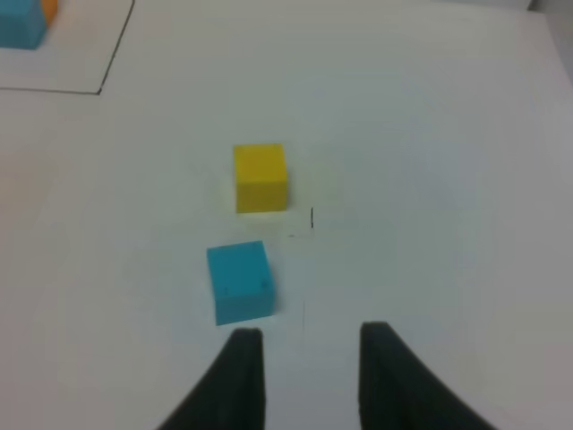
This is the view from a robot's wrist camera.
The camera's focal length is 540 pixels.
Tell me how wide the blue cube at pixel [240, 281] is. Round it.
Just about 4 centimeters.
